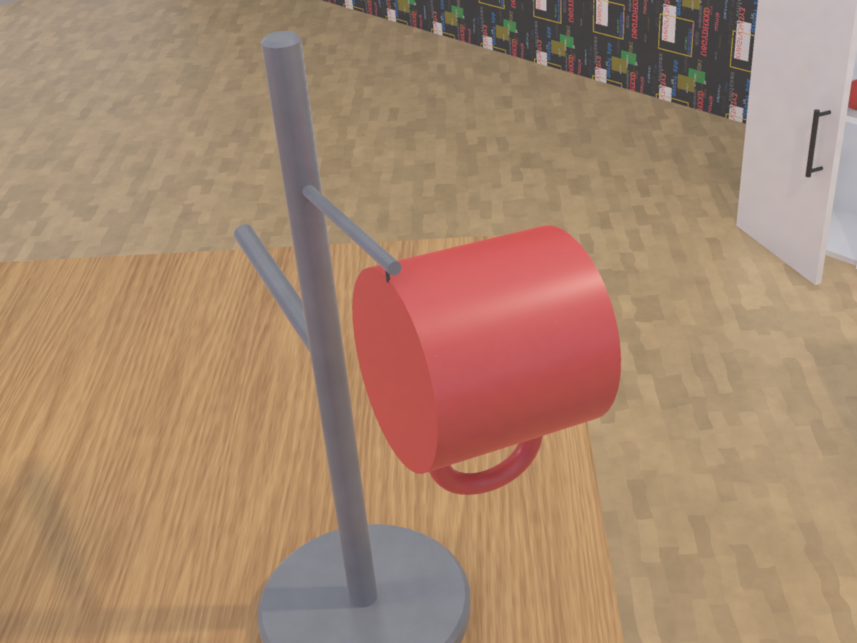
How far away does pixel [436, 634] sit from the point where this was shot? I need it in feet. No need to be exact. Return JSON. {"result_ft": 2}
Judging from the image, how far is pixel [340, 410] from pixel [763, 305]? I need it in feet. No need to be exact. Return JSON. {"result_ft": 6}
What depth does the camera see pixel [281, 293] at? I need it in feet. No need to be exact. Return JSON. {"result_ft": 2}
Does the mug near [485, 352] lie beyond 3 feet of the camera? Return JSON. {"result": false}
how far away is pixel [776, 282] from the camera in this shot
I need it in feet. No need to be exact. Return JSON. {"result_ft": 7}
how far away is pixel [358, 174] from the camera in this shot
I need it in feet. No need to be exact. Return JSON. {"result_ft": 9}
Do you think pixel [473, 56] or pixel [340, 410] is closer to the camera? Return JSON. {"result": "pixel [340, 410]"}
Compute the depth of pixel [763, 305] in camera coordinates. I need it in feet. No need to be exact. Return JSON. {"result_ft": 7}
